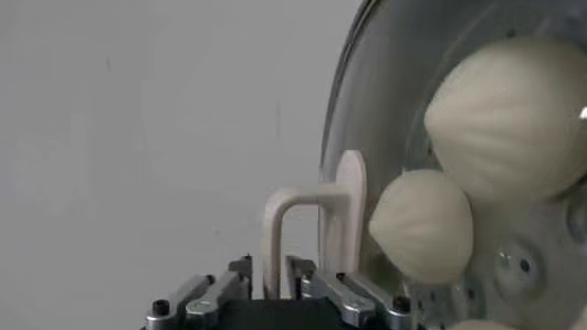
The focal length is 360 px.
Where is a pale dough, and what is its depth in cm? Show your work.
Location: (420, 226)
Edge pixels: (387, 187), (466, 265)
Span in pixels = sqrt((466 - 387)**2 + (265 - 187)**2) = 111 px
Real span ~ 6.8 cm
Distance from the camera = focal length * real span / span in pixels = 360 * 6.8 / 111 = 22.1 cm
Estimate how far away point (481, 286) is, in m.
0.22
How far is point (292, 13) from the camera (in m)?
0.46
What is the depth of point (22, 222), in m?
0.49
